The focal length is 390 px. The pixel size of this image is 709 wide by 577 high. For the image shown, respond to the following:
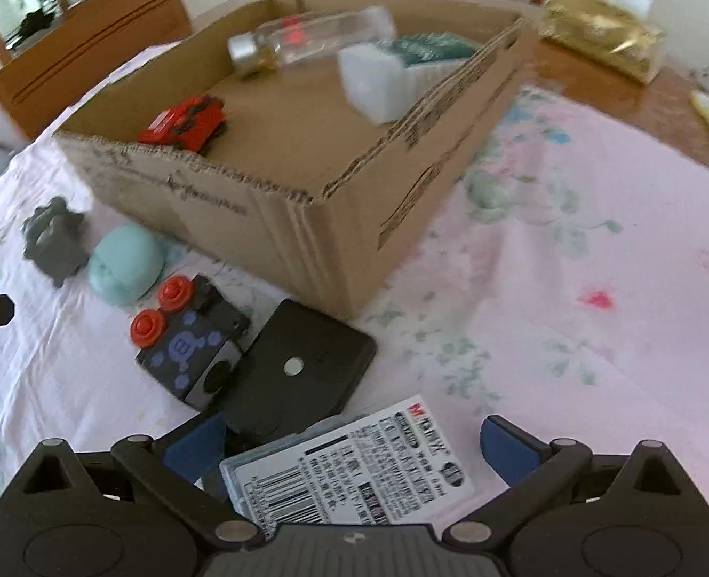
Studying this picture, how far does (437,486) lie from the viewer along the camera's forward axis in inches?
4.90

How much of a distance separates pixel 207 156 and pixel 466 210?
0.17 metres

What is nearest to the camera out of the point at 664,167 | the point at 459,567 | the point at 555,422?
the point at 459,567

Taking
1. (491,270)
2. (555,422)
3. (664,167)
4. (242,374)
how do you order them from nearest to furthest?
(555,422) < (242,374) < (491,270) < (664,167)

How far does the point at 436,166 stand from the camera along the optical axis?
0.579 ft

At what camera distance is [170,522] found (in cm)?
5.2

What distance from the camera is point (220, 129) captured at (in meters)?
0.26

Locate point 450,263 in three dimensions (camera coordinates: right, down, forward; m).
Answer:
(0.047, -0.013, 0.192)

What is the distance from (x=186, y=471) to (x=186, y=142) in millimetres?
209

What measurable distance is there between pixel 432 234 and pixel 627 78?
324 mm

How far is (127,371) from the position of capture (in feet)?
0.60

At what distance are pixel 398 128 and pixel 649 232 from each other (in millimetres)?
170

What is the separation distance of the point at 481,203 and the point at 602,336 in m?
0.10

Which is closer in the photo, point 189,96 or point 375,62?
point 375,62

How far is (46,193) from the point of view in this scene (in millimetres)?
299

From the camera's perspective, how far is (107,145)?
0.548 ft

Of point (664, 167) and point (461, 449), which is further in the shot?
point (664, 167)

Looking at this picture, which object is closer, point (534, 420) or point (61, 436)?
point (534, 420)

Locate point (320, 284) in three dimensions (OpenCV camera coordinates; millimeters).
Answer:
(-13, -2, 154)

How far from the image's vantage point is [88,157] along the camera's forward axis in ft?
0.64

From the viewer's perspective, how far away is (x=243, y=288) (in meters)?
0.20

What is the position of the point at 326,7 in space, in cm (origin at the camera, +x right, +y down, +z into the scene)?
(-2.5, -25.6, 29.4)

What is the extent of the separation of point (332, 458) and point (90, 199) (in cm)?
28.9
